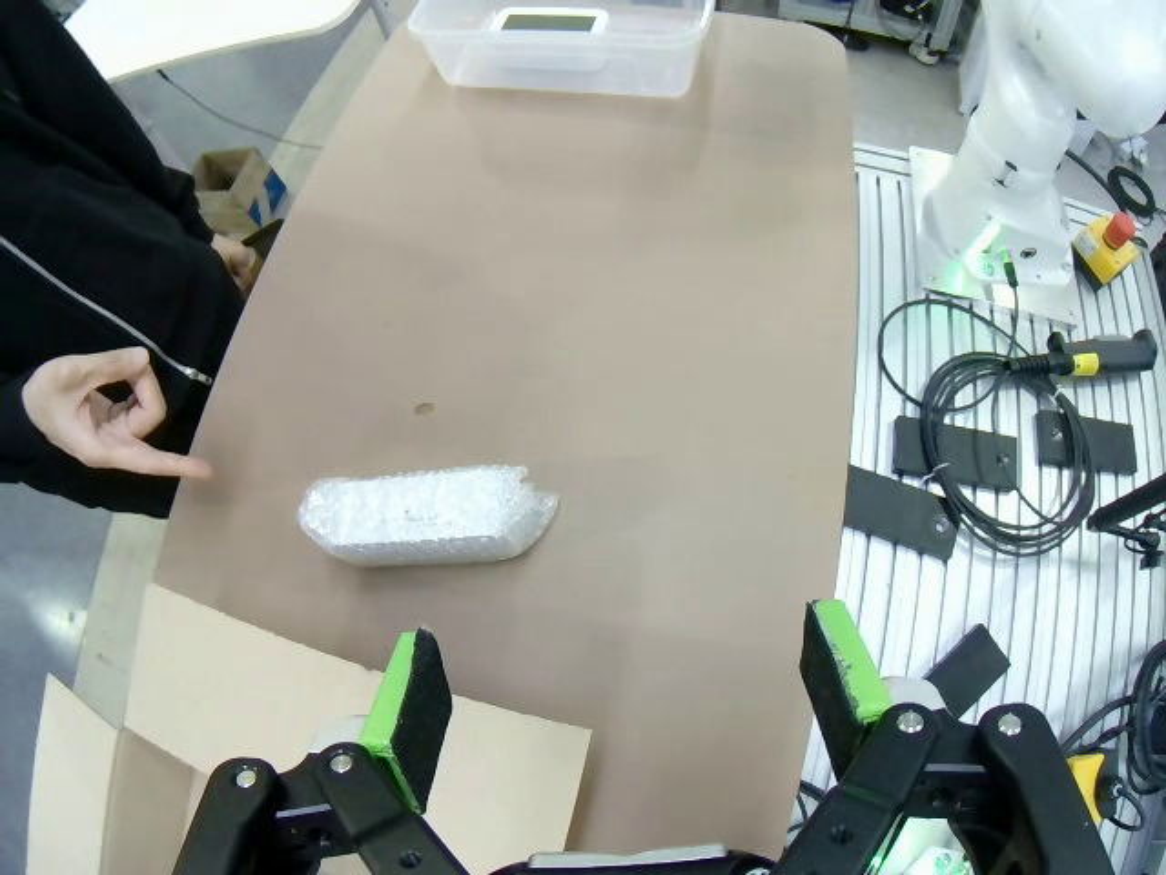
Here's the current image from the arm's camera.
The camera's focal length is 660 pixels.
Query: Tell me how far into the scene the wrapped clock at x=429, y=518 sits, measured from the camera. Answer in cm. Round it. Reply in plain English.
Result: The estimated depth of the wrapped clock at x=429, y=518 from the camera is 44 centimetres.
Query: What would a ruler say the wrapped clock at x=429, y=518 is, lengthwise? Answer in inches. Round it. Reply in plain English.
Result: The longest side of the wrapped clock at x=429, y=518 is approximately 8 inches.
